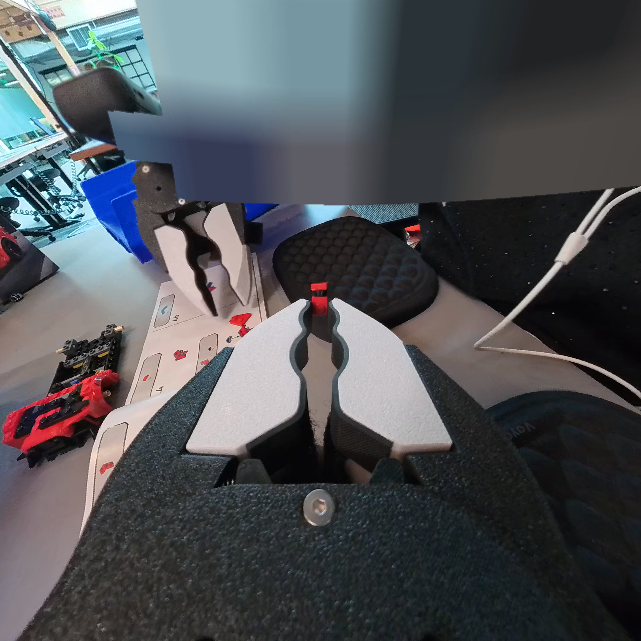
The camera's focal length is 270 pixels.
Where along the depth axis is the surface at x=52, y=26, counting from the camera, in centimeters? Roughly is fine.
430 centimeters.
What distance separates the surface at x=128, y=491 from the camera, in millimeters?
Maybe 56 millimeters.
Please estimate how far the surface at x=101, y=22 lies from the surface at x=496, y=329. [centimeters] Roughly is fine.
It comes to 760 centimeters.
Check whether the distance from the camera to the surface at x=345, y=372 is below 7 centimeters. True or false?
false
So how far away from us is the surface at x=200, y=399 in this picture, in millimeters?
Its depth is about 76 millimeters.
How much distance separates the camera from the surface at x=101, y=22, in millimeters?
Depth: 4496 millimeters.
